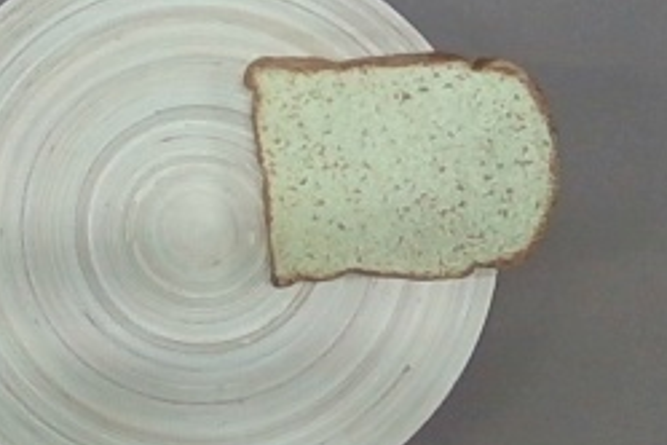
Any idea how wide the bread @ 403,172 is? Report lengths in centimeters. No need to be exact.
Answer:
14 centimeters or so.
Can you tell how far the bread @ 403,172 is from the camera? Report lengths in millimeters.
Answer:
It's 495 millimeters away.
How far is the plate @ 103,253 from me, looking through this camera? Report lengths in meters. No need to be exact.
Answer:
The camera is 0.54 meters from the plate @ 103,253.
